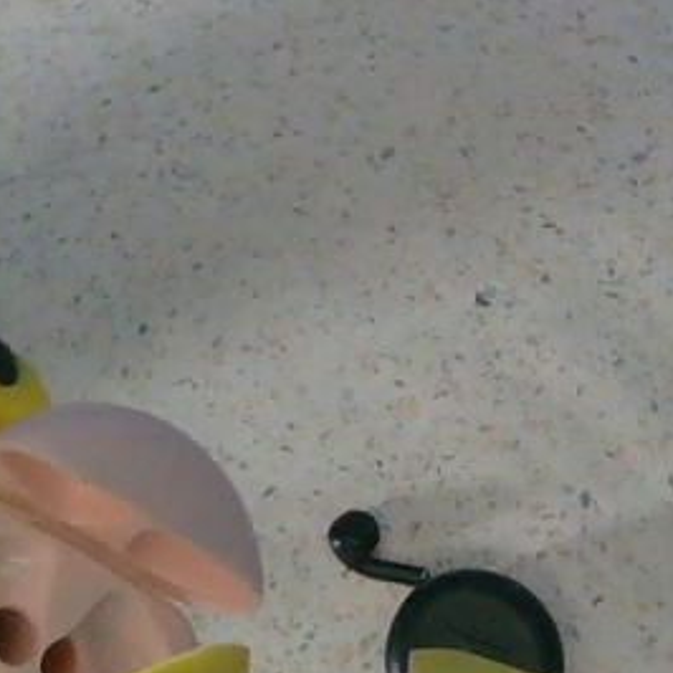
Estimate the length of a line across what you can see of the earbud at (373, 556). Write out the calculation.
Real size ≈ 2.6 cm
Edge pixels: (339, 518), (398, 583)
Apparent size = √((398 − 339)² + (583 − 518)²) = 88 px
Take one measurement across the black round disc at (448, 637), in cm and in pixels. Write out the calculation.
Real size ≈ 4.8 cm
Edge pixels: (385, 650), (554, 617)
Apparent size = √((554 − 385)² + (650 − 617)²) = 172 px
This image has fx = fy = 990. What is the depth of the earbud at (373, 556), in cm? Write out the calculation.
Distance = focal length × real size ÷ apparent size = 990 × 2.6 ÷ 88 = 29.2 cm
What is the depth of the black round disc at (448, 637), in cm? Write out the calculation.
Distance = focal length × real size ÷ apparent size = 990 × 4.8 ÷ 172 = 27.6 cm
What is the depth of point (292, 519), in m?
0.31
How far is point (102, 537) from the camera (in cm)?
14.4
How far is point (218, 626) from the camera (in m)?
0.30
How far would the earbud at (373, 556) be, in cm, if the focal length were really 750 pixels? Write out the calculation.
Distance = focal length × real size ÷ apparent size = 750 × 2.6 ÷ 88 = 22.2 cm
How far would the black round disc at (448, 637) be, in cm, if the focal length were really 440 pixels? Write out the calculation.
Distance = focal length × real size ÷ apparent size = 440 × 4.8 ÷ 172 = 12.3 cm
